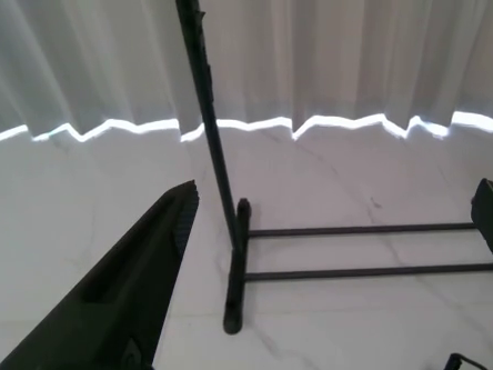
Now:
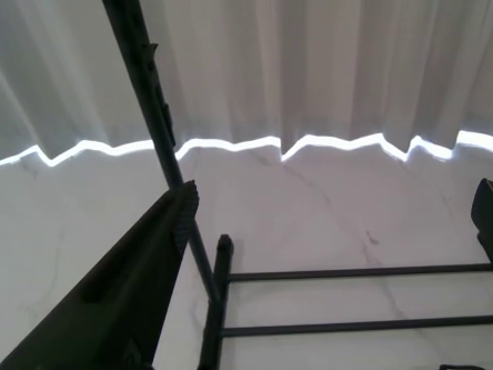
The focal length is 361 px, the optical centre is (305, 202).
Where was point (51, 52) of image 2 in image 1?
[85, 37]
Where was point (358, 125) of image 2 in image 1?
[362, 106]
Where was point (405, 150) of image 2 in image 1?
[405, 128]
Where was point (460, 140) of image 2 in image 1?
[455, 120]
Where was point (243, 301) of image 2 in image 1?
[262, 253]
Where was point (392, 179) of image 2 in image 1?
[393, 154]
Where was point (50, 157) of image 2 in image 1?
[81, 133]
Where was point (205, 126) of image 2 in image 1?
[222, 107]
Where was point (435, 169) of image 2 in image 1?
[433, 145]
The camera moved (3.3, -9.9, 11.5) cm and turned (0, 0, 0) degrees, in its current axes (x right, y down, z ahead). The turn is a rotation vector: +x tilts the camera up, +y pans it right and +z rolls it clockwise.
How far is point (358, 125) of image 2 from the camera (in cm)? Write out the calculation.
Same point in image 1: (362, 106)
Lens distortion: small
With the camera's turn undone = (362, 106) rotated by (0, 0, 0) degrees = (362, 106)
Disparity in y = 106 - 125 = -19 px
Pixels from centre = 106 - 202 = -96 px
Depth = (focal length * move down - pixels from centre * move ahead) / disparity = (361 * (-9.9) - (-96) * 11.5) / (-19) = (-3573.9 - (-1104)) / (-19) = -2469.9 / (-19) = 130.0 cm
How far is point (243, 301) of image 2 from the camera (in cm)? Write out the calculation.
Same point in image 1: (262, 253)
Lens distortion: small
With the camera's turn undone = (262, 253) rotated by (0, 0, 0) degrees = (262, 253)
Disparity in y = 253 - 301 = -48 px
Pixels from centre = 253 - 202 = 51 px
Depth = (focal length * move down - pixels from centre * move ahead) / disparity = (361 * (-9.9) - 51 * 11.5) / (-48) = (-3573.9 - 586.5) / (-48) = -4160.4 / (-48) = 86.7 cm
